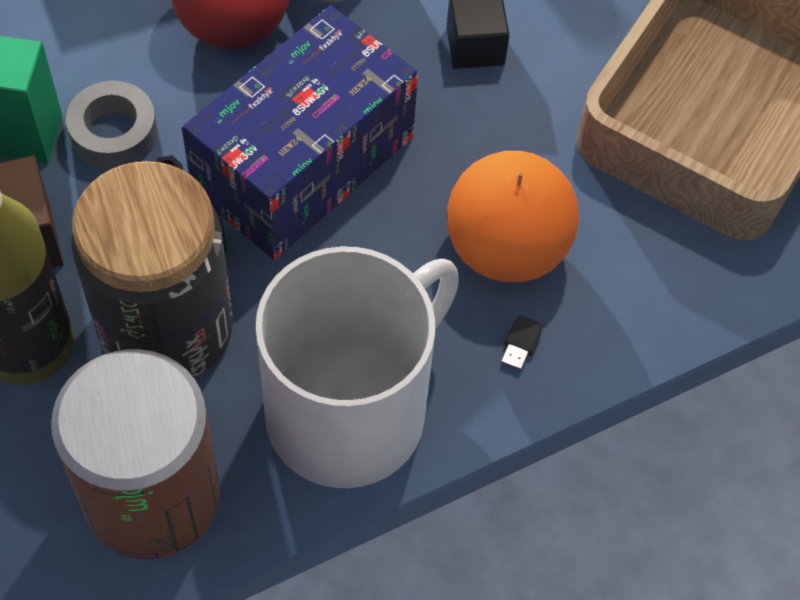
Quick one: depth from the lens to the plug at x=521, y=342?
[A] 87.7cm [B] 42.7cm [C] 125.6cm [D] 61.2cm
A
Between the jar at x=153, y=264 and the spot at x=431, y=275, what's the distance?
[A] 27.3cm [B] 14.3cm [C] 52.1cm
B
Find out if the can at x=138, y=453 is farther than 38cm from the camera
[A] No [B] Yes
B
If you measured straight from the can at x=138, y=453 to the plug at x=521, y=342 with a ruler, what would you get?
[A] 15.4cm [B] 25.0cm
B
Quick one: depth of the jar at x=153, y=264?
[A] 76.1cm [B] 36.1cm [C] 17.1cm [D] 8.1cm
A
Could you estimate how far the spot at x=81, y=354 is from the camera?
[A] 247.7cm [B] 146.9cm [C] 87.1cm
C
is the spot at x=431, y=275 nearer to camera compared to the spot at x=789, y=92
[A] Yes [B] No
A
